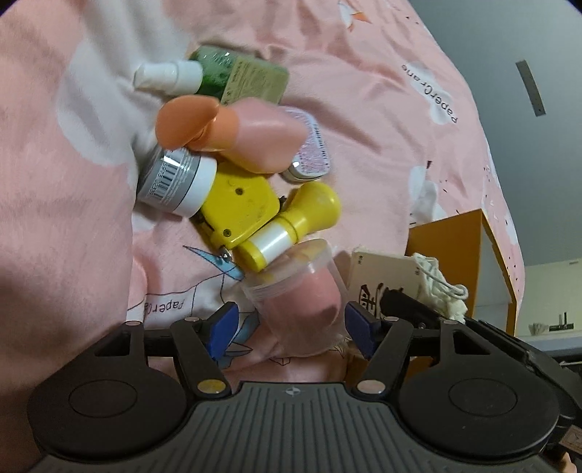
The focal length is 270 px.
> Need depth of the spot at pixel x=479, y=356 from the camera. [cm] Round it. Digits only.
6
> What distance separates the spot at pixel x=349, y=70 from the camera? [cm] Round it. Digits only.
25
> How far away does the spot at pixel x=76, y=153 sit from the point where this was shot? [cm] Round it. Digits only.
8
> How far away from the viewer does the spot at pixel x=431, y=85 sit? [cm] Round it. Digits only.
46
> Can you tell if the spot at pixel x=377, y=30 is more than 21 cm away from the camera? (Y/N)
Y
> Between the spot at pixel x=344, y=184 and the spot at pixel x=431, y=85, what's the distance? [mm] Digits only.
449
